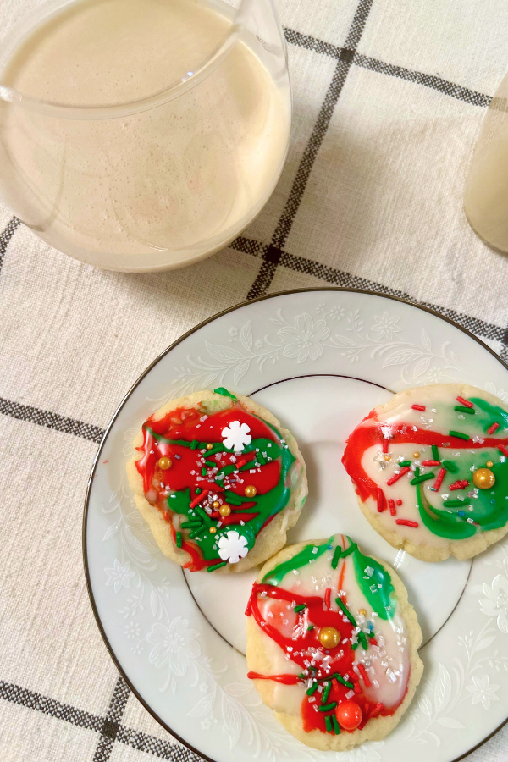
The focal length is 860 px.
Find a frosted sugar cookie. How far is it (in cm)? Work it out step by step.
Location: (332, 643)
Opposite edges: (308, 543), (356, 744)
Apparent span = √((356 − 308)² + (744 − 543)²) = 207 px
True span ≈ 7.0 cm
Depth = focal length × true span / apparent span = 860 × 7.0 / 207 = 29.1 cm
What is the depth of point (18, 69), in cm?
27.1
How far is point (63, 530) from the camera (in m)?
0.312
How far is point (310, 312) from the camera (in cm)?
30.3
